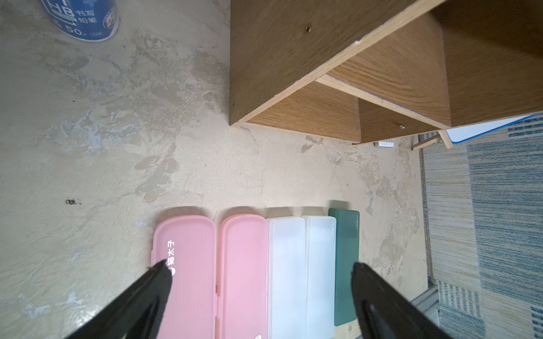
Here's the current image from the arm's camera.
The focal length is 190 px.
Check the wrist cam and decide if the hand goes up or down to aim at the pink case at [238, 305].
=> down
Relative to the gripper, how far over to the left or right is the dark green case at [348, 228]? A rough figure will do.
=> 17 cm right
How far do the fingertips need to slide left or right to match up with the pink case at [238, 305]? A rough figure will do.
=> 4 cm left
Along the approach axis, how far is the dark green case at [348, 228] ahead of the jaws? A rough figure will do.
=> 23 cm
How far away along the pointing direction is the pink case at [238, 305] from the gripper fingertips? A rough figure will do.
=> 9 cm
